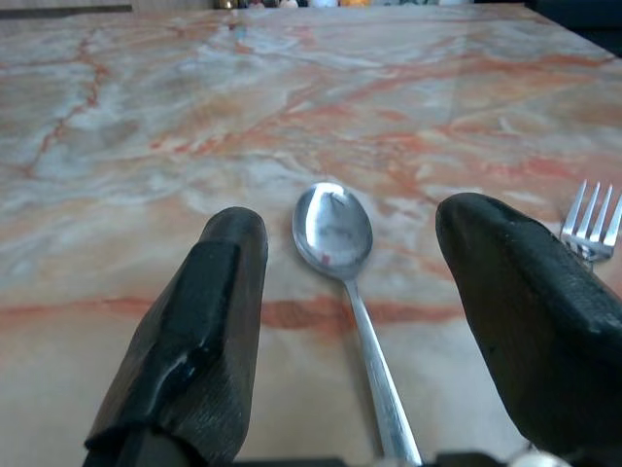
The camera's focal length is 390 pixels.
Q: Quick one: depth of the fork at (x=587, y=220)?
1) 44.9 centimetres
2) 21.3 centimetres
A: 2) 21.3 centimetres
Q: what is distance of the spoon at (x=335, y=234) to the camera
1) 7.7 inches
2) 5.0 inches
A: 1) 7.7 inches
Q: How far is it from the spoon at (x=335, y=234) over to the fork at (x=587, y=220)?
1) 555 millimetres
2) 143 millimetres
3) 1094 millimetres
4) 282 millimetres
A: 2) 143 millimetres
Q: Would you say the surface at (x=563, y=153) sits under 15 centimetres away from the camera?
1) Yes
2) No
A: 2) No
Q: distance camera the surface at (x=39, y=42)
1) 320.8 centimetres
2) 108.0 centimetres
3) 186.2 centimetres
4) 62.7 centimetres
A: 4) 62.7 centimetres
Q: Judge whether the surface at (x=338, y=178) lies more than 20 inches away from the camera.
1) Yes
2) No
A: 2) No
